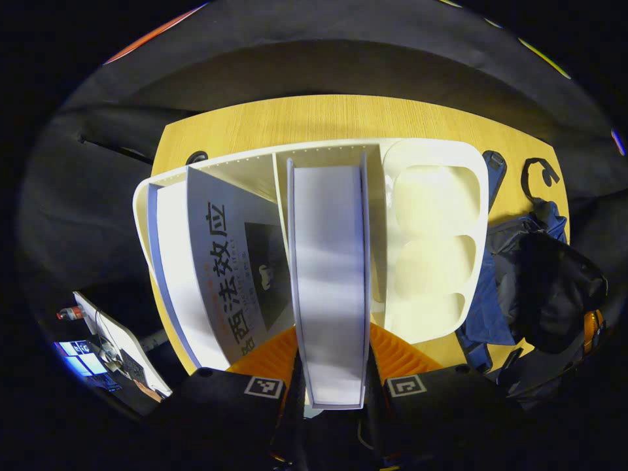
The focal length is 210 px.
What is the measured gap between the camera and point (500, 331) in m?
0.265

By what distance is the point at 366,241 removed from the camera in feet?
0.313

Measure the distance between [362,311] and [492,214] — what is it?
0.370 metres

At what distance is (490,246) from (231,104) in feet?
2.000

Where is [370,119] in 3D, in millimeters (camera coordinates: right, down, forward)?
(97, -243, 315)

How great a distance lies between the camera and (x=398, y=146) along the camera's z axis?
0.126 metres

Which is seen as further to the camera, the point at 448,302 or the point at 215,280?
the point at 448,302

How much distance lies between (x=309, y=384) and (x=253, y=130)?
1.408ft

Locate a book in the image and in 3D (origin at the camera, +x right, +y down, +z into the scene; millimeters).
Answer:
(330, 275), at (8, 22, 98)

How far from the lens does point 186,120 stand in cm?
36.0

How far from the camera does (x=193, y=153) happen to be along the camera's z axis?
358mm

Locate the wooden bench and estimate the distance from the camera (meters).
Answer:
(339, 118), 0.322 meters

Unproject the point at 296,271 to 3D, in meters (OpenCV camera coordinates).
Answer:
(-0.009, 0.020, 0.099)

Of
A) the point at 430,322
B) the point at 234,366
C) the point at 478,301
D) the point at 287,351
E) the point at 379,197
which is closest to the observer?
the point at 234,366

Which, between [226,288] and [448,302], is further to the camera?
[448,302]

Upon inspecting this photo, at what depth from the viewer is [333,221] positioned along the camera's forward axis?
9.7 cm

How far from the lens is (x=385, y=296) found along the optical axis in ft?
0.543

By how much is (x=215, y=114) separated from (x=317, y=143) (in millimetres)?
394

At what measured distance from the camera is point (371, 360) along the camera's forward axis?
0.088 metres
